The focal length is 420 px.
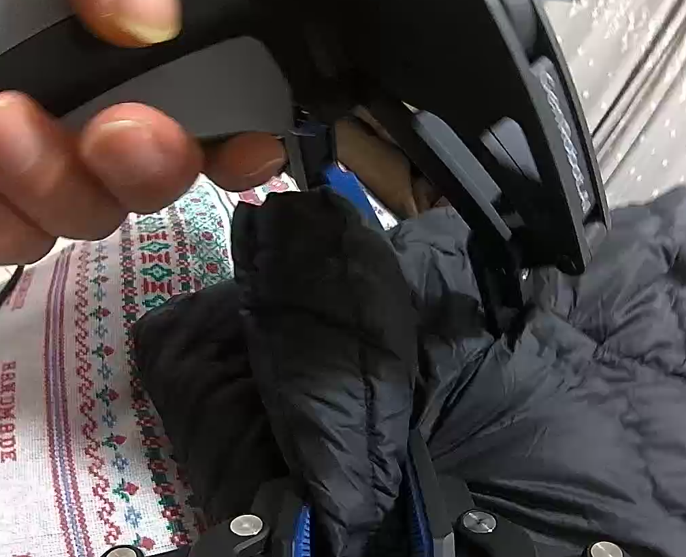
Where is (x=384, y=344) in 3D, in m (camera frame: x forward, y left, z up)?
(0.113, -0.012, -0.018)

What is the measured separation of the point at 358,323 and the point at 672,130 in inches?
101.51

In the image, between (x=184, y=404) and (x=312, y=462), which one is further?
(x=184, y=404)

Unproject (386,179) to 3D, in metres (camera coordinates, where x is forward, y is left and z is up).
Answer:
(0.351, -0.036, 0.086)

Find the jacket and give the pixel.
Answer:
[562, 404]

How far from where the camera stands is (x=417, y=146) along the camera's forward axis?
124mm

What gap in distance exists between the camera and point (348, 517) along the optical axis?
0.090 meters

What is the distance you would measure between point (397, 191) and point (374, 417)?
10.75 inches

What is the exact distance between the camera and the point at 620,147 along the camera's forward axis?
1879 millimetres

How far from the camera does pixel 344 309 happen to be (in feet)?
0.377

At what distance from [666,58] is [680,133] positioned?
0.444 meters

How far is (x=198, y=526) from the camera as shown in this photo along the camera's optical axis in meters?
0.116

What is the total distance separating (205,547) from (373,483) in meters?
0.046

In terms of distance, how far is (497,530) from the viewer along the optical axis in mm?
73

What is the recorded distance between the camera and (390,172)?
34.9 centimetres

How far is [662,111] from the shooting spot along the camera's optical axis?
5.511 ft
